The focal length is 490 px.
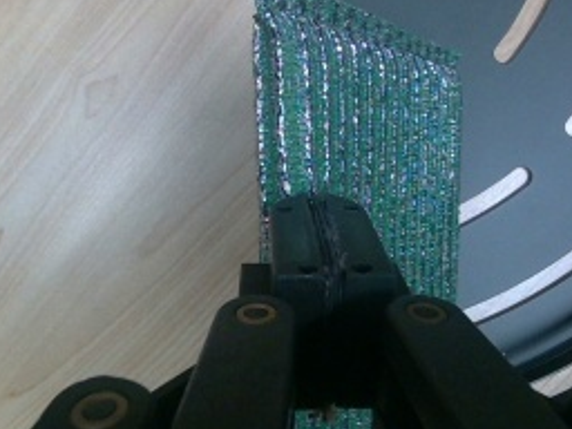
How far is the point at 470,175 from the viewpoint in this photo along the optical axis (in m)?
0.197

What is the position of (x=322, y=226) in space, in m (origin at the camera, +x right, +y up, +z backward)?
(0.008, -0.003, -0.104)

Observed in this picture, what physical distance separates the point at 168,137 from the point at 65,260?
70 millimetres

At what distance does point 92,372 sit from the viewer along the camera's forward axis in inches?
8.28

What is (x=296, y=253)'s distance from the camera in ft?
0.294

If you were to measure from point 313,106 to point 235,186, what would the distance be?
0.079 metres

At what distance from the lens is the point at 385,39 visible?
158 mm

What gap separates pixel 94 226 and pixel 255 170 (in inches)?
2.89

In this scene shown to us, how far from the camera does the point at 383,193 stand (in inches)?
6.11

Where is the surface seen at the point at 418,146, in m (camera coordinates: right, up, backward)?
(0.045, 0.023, -0.166)

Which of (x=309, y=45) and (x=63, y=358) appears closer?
(x=309, y=45)

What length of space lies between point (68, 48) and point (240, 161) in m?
0.087

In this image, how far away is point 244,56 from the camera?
197mm

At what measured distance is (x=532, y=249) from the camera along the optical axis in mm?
198

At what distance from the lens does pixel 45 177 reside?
20.4 centimetres

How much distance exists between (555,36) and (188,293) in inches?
7.05

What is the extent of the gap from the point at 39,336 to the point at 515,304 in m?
0.204

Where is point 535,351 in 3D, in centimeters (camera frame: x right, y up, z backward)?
(10.2, -5.6, -20.1)

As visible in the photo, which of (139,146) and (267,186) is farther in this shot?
(139,146)

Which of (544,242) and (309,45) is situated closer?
(309,45)

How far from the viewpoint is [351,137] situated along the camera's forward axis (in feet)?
0.467
